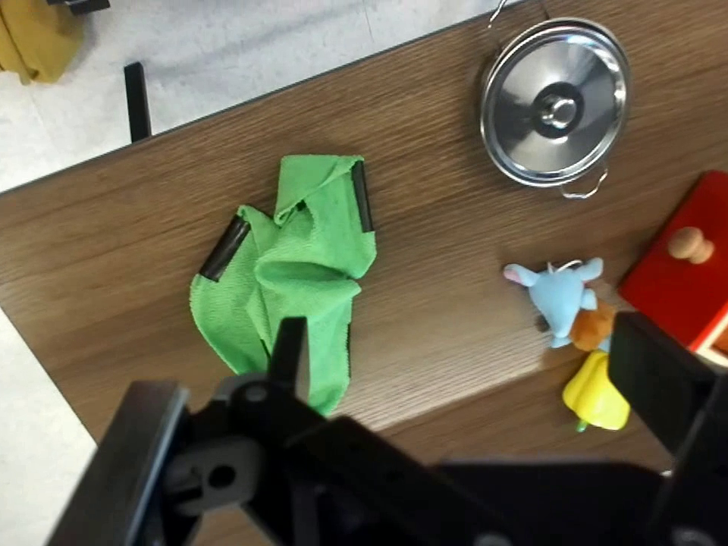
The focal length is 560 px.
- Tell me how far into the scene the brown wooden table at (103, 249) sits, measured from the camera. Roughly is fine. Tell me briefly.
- 381 millimeters from the camera.
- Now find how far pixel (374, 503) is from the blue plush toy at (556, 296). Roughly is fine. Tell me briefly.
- Just about 342 millimeters.
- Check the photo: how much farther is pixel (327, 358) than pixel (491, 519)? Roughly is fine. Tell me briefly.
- Pixel (327, 358) sits 320 millimeters further back.
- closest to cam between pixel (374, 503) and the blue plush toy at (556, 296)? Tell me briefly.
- Going with pixel (374, 503).
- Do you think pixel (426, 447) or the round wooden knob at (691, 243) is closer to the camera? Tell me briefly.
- Looks like the round wooden knob at (691, 243).
